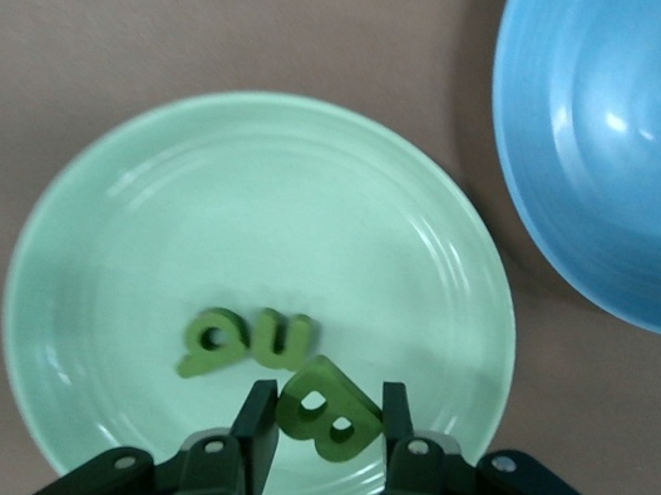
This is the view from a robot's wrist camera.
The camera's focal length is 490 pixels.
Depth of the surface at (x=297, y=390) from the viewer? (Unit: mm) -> 152 mm
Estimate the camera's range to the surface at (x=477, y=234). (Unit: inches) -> 7.0 in
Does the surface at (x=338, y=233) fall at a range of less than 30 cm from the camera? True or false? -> True
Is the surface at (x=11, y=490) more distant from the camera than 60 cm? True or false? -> False
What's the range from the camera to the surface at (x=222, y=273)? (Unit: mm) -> 209 mm
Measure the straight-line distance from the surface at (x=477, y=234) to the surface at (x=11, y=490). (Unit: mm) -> 248 mm
